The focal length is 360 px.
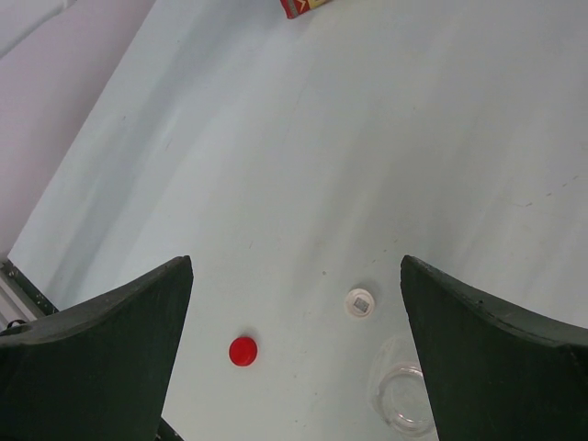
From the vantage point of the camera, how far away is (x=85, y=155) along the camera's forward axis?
0.654m

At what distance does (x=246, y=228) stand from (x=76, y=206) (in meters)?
0.360

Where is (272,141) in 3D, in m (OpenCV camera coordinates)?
(-0.035, -0.110, 0.489)

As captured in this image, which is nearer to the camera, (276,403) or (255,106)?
(276,403)

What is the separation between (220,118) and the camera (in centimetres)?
54.1

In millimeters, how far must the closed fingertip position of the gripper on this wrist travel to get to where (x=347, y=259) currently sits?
258

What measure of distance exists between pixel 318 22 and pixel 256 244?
0.333m

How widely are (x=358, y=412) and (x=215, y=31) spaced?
23.79 inches

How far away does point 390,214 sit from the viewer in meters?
0.395

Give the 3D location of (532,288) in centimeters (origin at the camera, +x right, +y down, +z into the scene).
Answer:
(21.2, 6.0, 32.2)

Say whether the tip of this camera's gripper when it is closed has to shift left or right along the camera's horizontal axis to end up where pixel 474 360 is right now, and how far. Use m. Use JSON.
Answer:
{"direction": "right", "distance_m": 0.044}

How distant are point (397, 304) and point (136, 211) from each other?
0.415m

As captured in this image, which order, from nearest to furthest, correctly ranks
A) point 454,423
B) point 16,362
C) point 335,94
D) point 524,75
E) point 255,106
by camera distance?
point 16,362 < point 454,423 < point 524,75 < point 335,94 < point 255,106

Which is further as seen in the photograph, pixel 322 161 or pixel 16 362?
pixel 322 161

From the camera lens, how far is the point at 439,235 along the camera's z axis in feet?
1.208

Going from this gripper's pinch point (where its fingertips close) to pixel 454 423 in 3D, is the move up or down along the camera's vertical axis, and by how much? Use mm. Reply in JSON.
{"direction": "down", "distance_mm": 39}

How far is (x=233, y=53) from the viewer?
1.871ft

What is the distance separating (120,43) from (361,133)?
0.593 metres

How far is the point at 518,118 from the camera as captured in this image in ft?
1.208

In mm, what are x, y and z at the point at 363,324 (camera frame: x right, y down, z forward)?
(68, 106, 374)

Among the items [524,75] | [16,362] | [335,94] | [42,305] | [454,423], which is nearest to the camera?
[16,362]

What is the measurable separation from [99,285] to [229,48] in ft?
1.397

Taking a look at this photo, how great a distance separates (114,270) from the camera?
542 mm

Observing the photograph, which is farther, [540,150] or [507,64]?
[507,64]

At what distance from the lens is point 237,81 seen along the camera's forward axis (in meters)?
0.549

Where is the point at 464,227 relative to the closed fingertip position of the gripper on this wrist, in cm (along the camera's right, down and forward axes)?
(16.9, -1.2, 21.1)

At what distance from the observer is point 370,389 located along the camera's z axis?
35.3 centimetres
